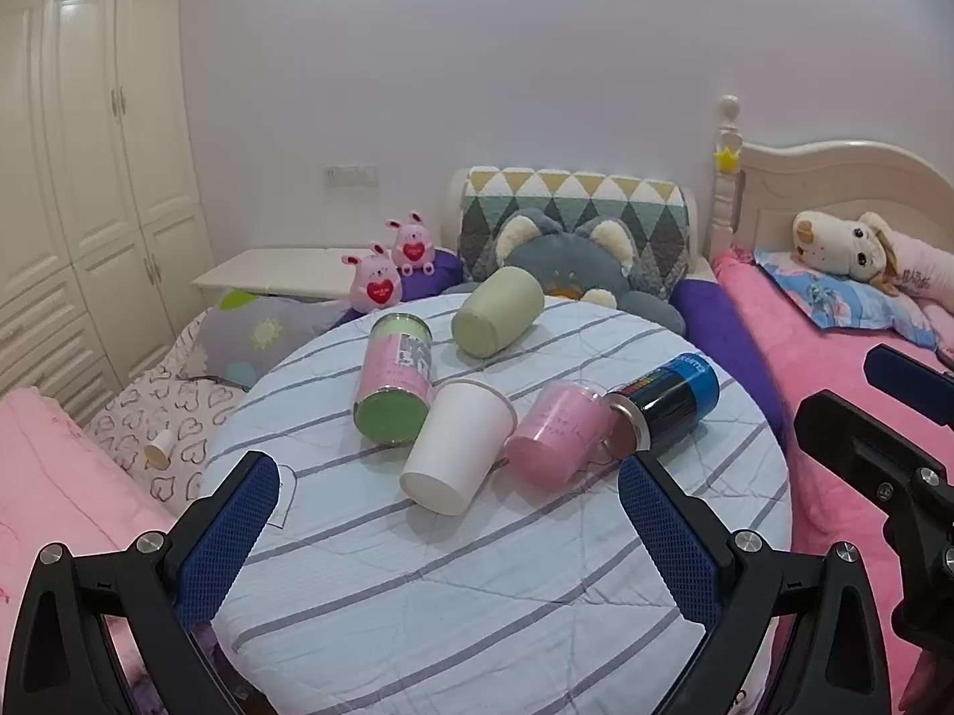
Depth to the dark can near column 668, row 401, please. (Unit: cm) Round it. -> 29 centimetres.
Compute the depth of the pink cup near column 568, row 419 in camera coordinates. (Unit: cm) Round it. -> About 29 centimetres.
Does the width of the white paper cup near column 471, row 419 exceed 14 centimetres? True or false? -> false
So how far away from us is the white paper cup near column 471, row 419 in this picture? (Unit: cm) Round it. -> I'd say 29 centimetres.
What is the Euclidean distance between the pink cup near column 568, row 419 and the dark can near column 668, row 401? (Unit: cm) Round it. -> Roughly 9 centimetres.
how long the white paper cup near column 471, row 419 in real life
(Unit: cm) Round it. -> I'd guess 10 centimetres.
